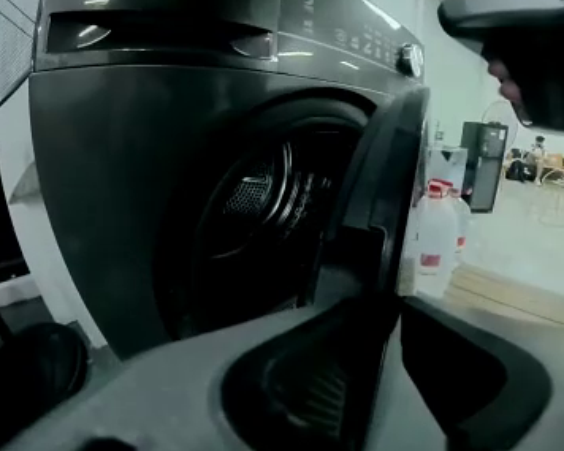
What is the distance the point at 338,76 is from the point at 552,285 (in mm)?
1942

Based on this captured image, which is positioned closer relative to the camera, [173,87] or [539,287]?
[173,87]

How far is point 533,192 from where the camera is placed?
8.031 ft

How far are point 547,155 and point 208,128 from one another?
240.95 inches

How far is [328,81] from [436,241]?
80.4cm

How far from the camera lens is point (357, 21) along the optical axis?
0.230 metres

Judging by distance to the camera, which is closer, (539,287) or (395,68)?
(395,68)

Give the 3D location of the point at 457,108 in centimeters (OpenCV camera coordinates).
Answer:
(263.4, -182.5, 273.1)

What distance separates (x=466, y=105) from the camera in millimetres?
2945

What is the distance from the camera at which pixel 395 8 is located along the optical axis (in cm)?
115.3

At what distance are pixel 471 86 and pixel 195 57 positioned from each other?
487.1 cm

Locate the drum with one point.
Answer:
(260, 197)

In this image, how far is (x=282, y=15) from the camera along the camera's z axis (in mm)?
188

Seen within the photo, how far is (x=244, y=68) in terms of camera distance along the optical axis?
0.651ft

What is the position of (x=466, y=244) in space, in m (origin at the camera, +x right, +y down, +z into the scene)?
(1.485, 0.217, 1.592)

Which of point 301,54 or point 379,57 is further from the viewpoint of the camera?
point 379,57

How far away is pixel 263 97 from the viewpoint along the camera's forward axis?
0.714ft

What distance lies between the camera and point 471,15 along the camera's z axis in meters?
0.069
